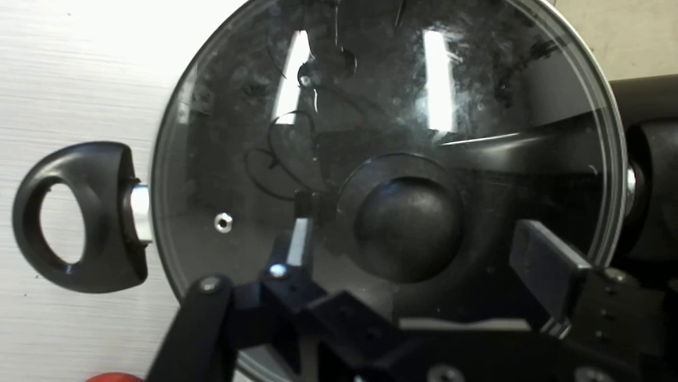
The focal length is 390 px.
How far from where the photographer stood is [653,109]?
25.7 centimetres

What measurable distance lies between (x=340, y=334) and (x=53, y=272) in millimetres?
195

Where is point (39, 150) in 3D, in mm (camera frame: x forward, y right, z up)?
(301, -232, 32)

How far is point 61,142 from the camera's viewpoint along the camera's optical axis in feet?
0.987

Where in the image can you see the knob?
[407,229]

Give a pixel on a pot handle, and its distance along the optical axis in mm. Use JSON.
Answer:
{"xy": [103, 228], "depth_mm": 207}

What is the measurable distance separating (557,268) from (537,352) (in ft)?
0.173

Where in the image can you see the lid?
(371,142)

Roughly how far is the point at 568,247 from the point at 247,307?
109 millimetres

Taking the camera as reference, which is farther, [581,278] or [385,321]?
[581,278]

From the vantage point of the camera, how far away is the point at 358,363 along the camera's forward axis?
8.0 cm

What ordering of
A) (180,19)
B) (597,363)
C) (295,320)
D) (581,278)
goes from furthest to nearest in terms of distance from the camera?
(180,19)
(581,278)
(295,320)
(597,363)

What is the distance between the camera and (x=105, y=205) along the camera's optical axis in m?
0.206

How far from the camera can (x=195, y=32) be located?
0.954ft

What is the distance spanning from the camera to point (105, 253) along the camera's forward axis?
21.0cm

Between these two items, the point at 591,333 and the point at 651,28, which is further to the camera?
the point at 651,28

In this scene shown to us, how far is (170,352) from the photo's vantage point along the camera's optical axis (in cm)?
8.5

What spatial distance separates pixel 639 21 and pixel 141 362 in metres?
1.560

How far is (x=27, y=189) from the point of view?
19.8 centimetres

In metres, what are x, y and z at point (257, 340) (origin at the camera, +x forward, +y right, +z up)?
(0.114, -0.024, -0.043)
